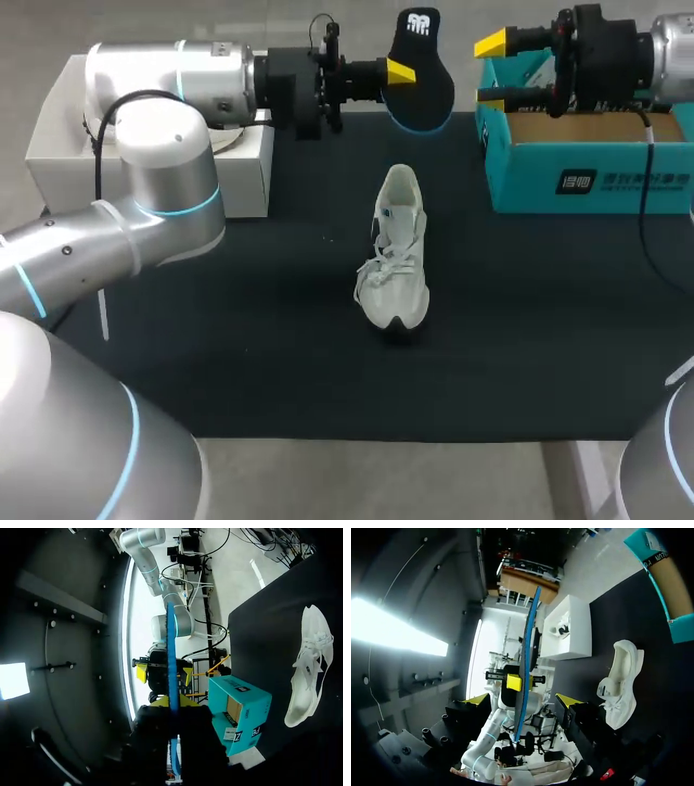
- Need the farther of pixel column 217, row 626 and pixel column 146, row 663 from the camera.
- Pixel column 217, row 626
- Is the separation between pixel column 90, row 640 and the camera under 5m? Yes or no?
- Yes
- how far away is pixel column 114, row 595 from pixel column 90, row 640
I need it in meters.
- Around 1.58m
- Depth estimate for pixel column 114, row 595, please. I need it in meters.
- Around 2.89m
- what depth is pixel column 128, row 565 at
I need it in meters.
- Around 2.77m
